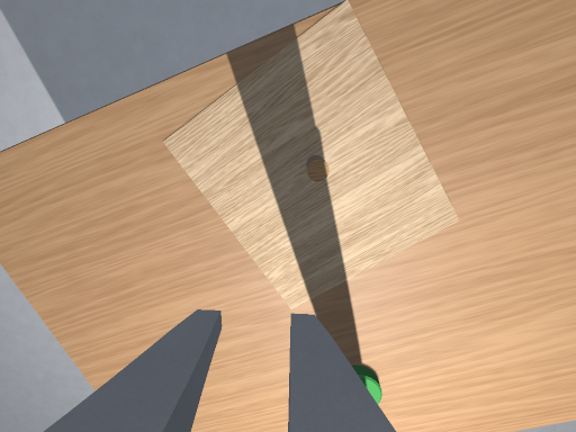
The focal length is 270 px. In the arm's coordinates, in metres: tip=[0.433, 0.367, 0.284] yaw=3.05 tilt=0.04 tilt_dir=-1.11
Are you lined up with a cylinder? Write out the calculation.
Cylinder: at (317, 168)
Spot straight below the gripper: (289, 173)
Error right in the image ≈ 0.034 m
Error up in the image ≈ 0.015 m
Image right, in the arm's axes = (cos(yaw), sin(yaw)) = (cos(3.05), sin(3.05)) = (-0.996, 0.091)
Image up, in the arm's axes = (-sin(yaw), cos(yaw)) = (-0.091, -0.996)
Move = error right × image right + error up × image up = 0.034 × (-0.996, 0.091) + 0.015 × (-0.091, -0.996) = (-0.035, -0.012) m
Target = tip + move = (0.433, 0.367) + (-0.035, -0.012) = (0.398, 0.355) m
Length of the move = √((-0.035)² + (-0.012)²) = 0.037 m
Lined up (within 0.02 m)? 0.037 ≥ 0.02, so no
